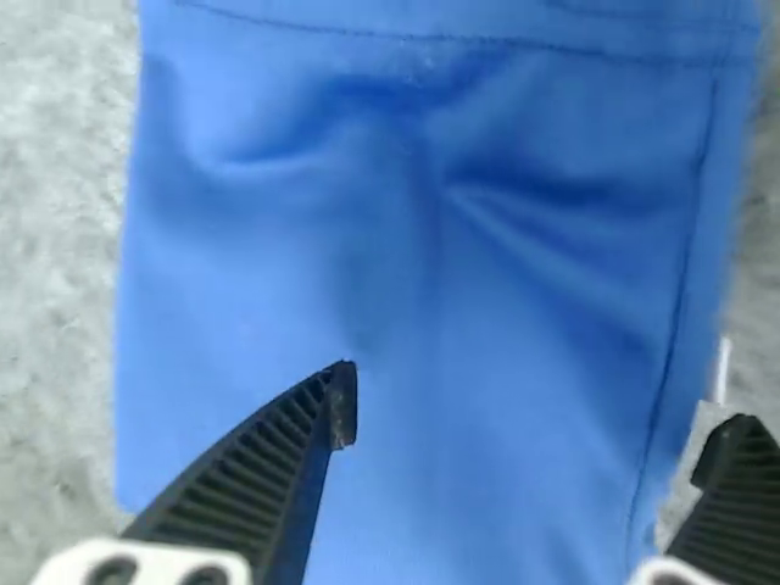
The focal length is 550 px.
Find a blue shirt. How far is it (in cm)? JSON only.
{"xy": [462, 244], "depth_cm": 14.3}
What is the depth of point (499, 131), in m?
0.14
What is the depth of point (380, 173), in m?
0.15
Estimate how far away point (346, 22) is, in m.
0.15
